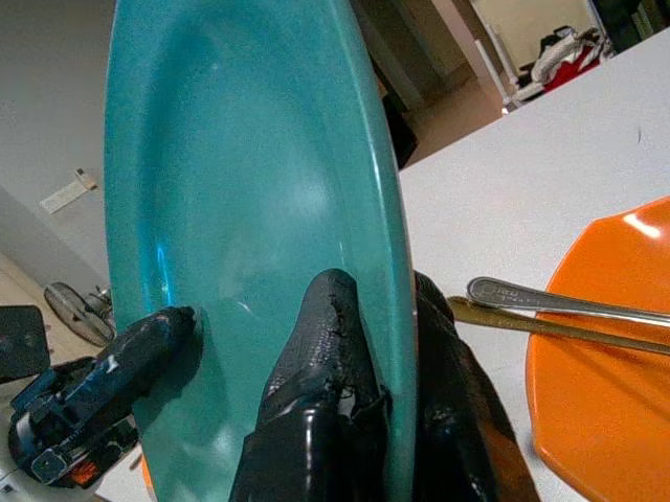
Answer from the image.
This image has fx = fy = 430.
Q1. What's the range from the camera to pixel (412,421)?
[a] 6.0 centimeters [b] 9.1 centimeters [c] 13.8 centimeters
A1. [a]

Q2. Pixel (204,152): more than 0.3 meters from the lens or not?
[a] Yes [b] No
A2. [b]

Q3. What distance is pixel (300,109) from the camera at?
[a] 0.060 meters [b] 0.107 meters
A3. [b]

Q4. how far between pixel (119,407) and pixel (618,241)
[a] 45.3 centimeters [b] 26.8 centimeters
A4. [b]

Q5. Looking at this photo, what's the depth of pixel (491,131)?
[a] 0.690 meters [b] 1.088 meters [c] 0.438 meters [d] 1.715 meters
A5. [a]

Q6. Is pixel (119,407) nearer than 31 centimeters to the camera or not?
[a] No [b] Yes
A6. [b]

